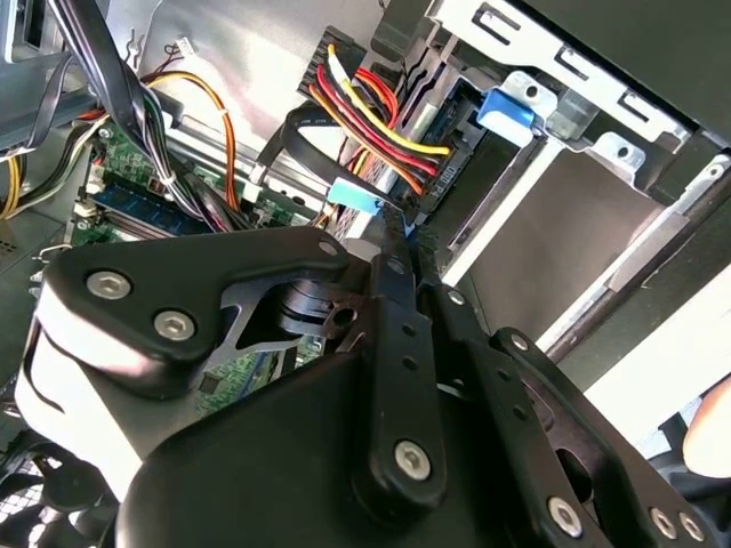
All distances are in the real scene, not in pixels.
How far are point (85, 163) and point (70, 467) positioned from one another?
8.44 inches

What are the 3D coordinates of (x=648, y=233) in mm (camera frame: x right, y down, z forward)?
(91, -12, 143)

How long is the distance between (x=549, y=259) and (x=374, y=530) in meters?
0.19

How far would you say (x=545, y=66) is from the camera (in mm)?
117

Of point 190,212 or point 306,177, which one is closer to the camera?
point 190,212

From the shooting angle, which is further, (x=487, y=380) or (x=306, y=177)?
(x=306, y=177)

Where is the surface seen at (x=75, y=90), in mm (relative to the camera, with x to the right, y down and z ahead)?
(-153, -96, 238)

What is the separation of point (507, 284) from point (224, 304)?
191mm

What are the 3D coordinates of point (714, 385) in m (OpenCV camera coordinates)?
(0.327, 0.106, 0.418)

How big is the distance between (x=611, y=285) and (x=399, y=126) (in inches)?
3.96

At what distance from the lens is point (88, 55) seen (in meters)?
0.16

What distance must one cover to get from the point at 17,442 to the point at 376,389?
1.197 ft

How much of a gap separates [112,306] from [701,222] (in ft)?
0.51

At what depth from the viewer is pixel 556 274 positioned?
211 mm

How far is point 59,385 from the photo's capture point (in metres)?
0.07

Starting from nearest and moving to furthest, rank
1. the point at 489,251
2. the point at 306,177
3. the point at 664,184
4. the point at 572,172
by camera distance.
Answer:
the point at 664,184 < the point at 572,172 < the point at 489,251 < the point at 306,177

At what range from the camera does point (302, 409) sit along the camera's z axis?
0.07 meters

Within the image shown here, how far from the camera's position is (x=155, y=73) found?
0.844ft

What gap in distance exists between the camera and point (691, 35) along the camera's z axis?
108 mm

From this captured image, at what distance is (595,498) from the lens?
86mm

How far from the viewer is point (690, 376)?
0.40 m

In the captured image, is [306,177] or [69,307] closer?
[69,307]

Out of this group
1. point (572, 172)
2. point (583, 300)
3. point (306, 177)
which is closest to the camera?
point (583, 300)
